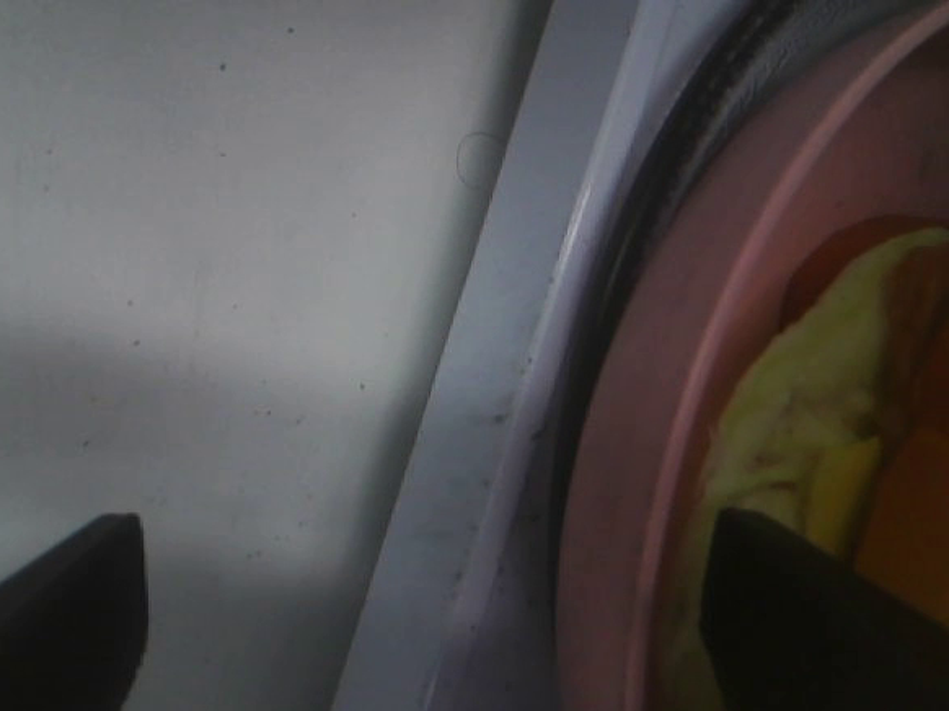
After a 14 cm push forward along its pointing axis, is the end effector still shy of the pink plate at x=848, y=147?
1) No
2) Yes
1
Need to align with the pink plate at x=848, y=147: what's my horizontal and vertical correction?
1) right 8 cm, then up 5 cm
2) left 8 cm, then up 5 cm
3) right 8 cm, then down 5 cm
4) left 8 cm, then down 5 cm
1
